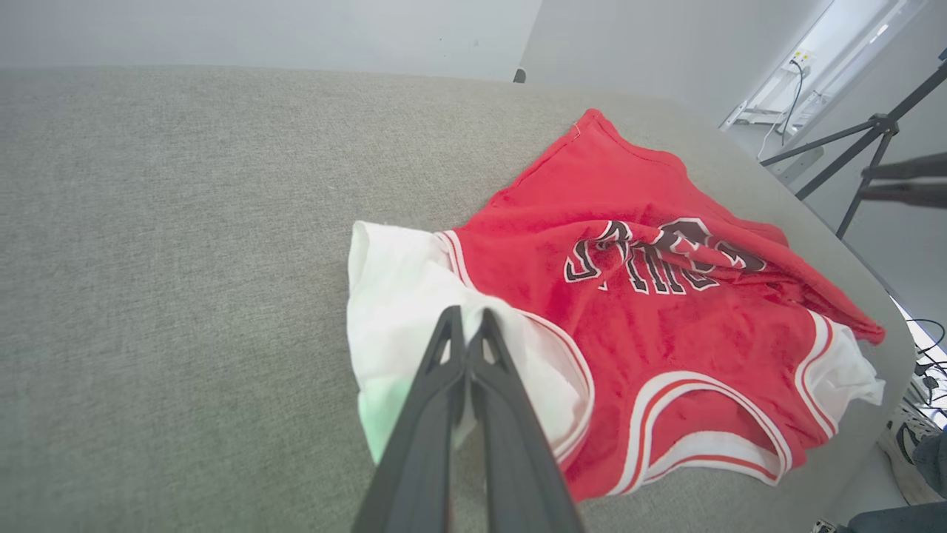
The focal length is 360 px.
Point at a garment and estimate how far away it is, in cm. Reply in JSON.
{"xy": [666, 295], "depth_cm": 24.7}
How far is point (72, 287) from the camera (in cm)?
15.0
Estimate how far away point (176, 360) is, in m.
0.145
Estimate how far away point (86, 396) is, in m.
0.129
